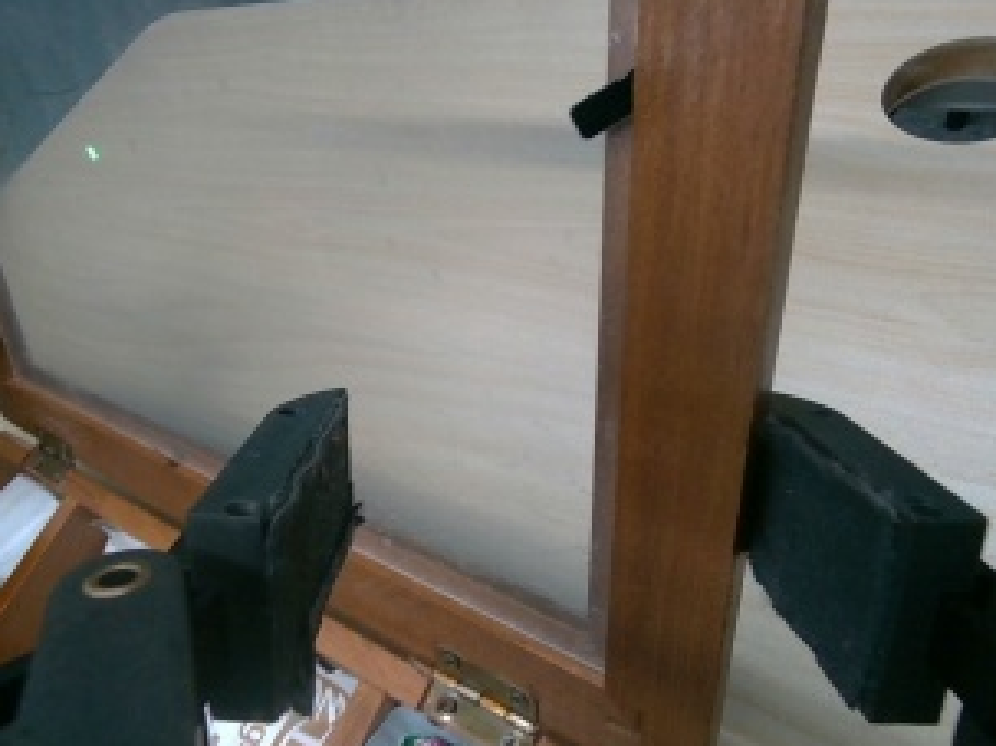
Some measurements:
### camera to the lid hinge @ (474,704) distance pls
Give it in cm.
14.0

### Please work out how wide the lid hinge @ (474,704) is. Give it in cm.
1.3

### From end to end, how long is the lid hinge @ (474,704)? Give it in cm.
2.3

